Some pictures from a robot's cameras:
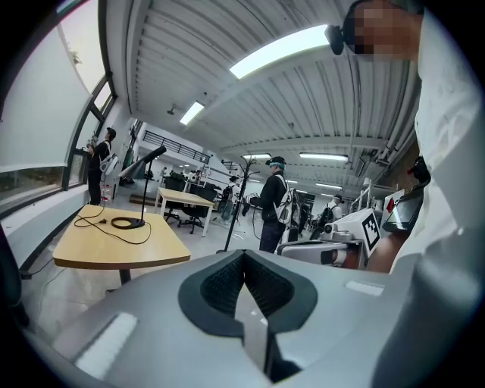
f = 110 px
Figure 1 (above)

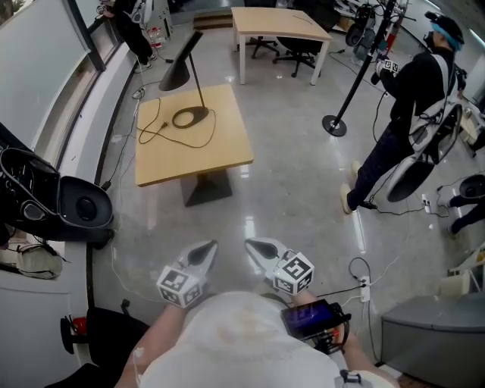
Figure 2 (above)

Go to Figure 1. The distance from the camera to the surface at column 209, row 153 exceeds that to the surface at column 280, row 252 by 18.4 ft.
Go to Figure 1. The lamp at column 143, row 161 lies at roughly 1.7 ft from the camera.
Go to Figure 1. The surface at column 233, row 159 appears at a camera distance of 16.0 ft.
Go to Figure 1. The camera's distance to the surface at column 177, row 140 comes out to 17.4 ft.
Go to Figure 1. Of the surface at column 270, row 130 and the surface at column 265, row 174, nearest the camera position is the surface at column 270, row 130.
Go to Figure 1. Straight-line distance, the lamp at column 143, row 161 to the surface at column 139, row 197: 12.1 ft.
